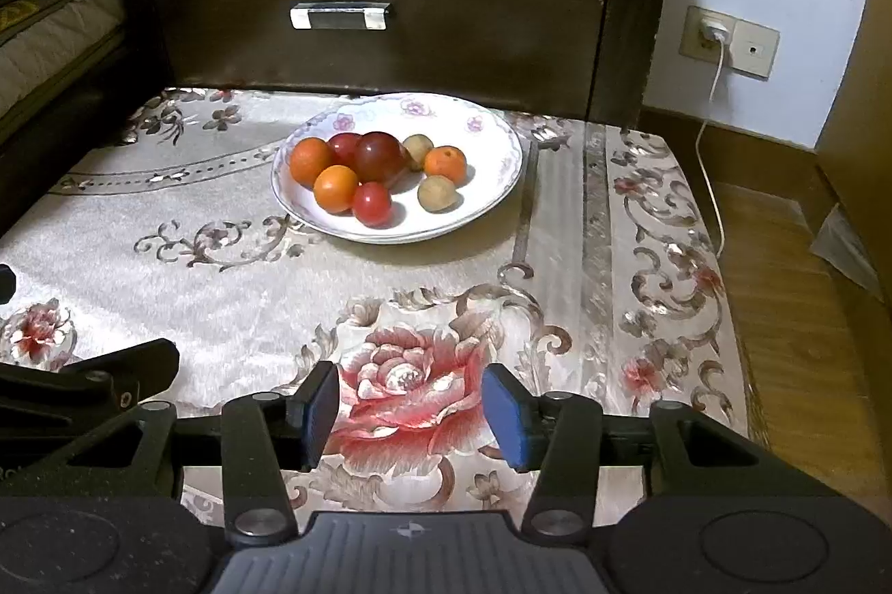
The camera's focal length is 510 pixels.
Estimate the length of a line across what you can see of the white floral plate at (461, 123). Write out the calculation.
Physical span: about 17.8 cm
Opposite edges: (272, 187), (522, 149)
Span in pixels = sqrt((522 - 272)^2 + (187 - 149)^2) = 253 px
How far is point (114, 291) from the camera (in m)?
0.315
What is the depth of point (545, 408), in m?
0.097
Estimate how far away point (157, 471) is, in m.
0.063
